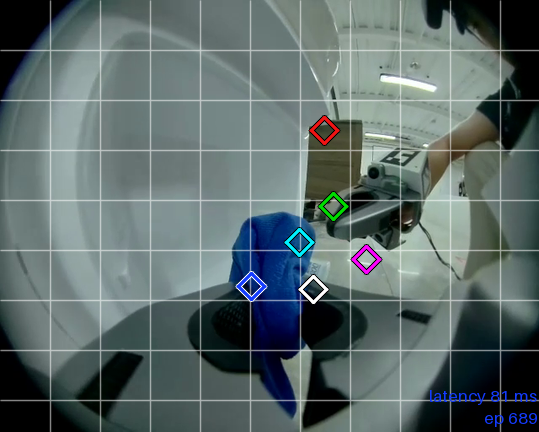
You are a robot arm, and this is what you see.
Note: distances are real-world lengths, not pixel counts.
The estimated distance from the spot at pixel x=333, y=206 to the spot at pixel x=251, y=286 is 15 cm.
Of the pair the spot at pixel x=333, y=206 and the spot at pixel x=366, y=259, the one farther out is the spot at pixel x=366, y=259.
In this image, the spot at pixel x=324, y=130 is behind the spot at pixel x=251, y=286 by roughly 65 cm.
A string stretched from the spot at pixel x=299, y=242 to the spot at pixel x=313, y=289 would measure 3 cm.
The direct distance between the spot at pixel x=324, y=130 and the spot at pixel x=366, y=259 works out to 79 cm.
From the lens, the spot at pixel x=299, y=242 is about 7 cm away.
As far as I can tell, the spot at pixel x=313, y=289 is 6 cm from the camera.
